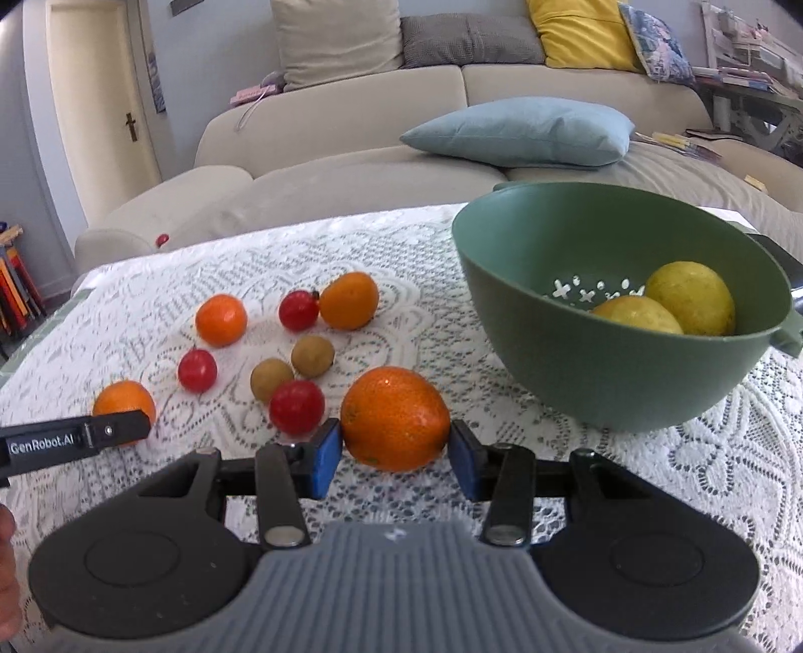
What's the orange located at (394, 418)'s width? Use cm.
approximately 4.0 cm
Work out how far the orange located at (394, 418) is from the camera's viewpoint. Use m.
approximately 0.126 m
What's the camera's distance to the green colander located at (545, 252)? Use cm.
approximately 26.0 cm
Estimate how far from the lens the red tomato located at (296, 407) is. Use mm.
approximately 190 mm
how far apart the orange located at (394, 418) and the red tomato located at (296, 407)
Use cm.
approximately 8.2 cm
